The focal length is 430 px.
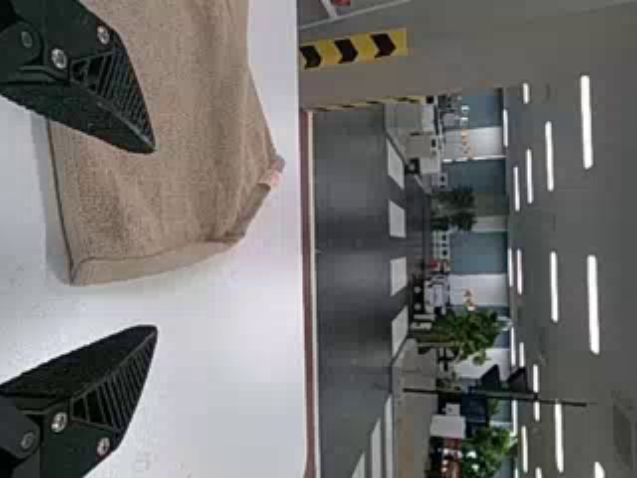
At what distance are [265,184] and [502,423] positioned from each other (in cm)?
1229.9

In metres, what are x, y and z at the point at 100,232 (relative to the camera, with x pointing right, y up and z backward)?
(-0.125, 0.004, -0.246)

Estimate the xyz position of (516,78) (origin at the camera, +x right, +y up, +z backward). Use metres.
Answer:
(1.156, 0.935, -2.505)

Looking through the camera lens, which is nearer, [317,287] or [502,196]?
[317,287]

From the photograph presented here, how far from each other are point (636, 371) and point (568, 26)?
392.4cm

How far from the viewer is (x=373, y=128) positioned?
5619 millimetres

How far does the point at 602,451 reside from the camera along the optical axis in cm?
536.6

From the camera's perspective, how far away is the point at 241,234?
15.60 inches

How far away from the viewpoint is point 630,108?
4.317m

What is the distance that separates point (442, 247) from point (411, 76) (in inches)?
303.62

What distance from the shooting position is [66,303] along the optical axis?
247 millimetres

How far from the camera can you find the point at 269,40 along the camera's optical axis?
0.517 m

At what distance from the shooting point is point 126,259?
0.259m

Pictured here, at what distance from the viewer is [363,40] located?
2.120 m

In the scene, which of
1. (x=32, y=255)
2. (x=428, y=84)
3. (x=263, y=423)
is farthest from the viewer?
(x=428, y=84)

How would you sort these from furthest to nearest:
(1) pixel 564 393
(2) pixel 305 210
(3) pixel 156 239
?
(1) pixel 564 393, (2) pixel 305 210, (3) pixel 156 239

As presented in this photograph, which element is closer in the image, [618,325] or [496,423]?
[618,325]

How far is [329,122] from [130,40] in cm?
356.7

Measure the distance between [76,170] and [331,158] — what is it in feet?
11.786

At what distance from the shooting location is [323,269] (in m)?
3.456

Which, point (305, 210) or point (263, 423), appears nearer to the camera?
point (263, 423)

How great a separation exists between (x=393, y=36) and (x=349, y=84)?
496 millimetres

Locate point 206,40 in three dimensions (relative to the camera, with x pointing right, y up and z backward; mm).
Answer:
(-96, 169, -365)
